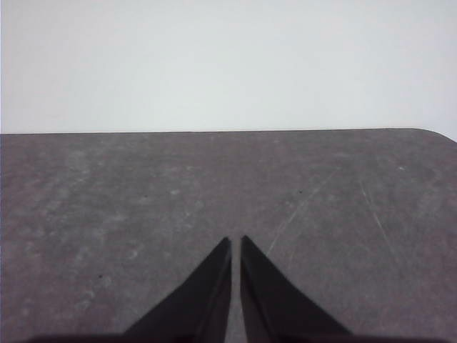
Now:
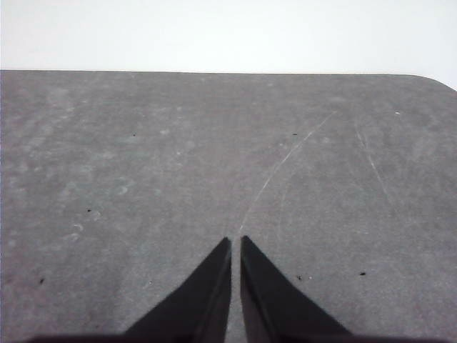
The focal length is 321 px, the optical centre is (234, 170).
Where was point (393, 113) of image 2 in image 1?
[396, 168]
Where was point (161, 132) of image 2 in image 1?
[172, 192]
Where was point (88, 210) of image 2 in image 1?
[100, 276]
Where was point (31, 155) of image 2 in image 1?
[47, 219]
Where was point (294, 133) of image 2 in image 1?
[300, 191]
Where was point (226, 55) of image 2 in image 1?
[233, 115]
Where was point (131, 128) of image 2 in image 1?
[142, 190]
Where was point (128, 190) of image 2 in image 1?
[139, 254]
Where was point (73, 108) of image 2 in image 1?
[89, 170]
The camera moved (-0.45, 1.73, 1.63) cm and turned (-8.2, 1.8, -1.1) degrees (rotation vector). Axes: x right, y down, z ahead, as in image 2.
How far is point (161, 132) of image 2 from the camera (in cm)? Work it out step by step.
Same point in image 1: (172, 192)
Lens distortion: small
With the camera's turn undone = (172, 192) rotated by (8.2, -1.8, 1.1) degrees = (161, 145)
Parallax in y = 145 - 132 = 13 px
Pixels from centre = 145 - 170 = -25 px
Depth = (focal length * move down - pixels from centre * move ahead) / parallax = (321 * 1.73 - (-25) * 1.63) / 13 = (555.33 - (-40.75)) / 13 = 596.08 / 13 = 45.9 cm
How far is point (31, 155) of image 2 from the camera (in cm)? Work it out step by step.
Same point in image 1: (47, 219)
Lens distortion: small
With the camera's turn undone = (47, 219) rotated by (8.2, -1.8, 1.1) degrees = (35, 169)
Parallax in y = 169 - 155 = 14 px
Pixels from centre = 169 - 170 = -1 px
Depth = (focal length * move down - pixels from centre * move ahead) / parallax = (321 * 1.73 - (-1) * 1.63) / 14 = (555.33 - (-1.63)) / 14 = 556.96 / 14 = 39.8 cm
